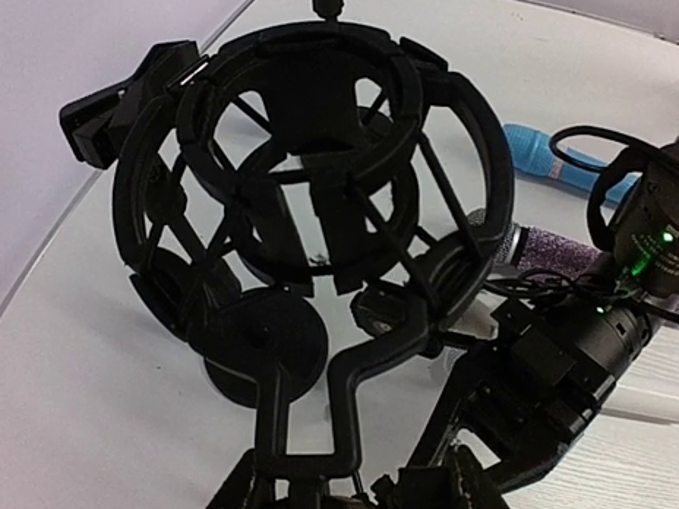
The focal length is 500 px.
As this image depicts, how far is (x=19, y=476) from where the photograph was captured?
0.384m

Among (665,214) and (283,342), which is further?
(283,342)

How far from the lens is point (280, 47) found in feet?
0.414

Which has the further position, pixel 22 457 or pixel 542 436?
pixel 22 457

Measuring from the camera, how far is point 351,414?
0.296 ft

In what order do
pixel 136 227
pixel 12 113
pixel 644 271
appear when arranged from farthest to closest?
pixel 12 113, pixel 644 271, pixel 136 227

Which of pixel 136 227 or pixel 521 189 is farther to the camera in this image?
pixel 521 189

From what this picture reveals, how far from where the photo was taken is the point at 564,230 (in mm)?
453

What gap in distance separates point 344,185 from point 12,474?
1.605 feet

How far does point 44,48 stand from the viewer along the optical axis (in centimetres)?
45.8

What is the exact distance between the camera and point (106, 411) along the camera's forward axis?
0.413 m

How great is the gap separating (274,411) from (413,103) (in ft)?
0.243

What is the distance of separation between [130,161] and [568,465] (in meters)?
0.378

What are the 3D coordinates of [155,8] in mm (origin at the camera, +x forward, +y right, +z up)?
(593, -255, 331)

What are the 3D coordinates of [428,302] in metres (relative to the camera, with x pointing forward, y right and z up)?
(0.096, 0.017, -0.009)

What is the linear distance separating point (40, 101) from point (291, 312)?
0.374 meters

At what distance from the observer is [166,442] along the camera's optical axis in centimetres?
39.5

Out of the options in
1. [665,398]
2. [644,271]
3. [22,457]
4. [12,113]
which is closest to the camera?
[644,271]

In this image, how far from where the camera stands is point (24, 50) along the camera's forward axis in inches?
17.06

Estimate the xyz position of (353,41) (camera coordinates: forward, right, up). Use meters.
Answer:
(0.126, 0.003, 0.057)

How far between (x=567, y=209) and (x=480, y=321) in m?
0.251

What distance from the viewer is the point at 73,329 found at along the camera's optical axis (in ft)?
1.513

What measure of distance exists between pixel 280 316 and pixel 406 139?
0.345 meters
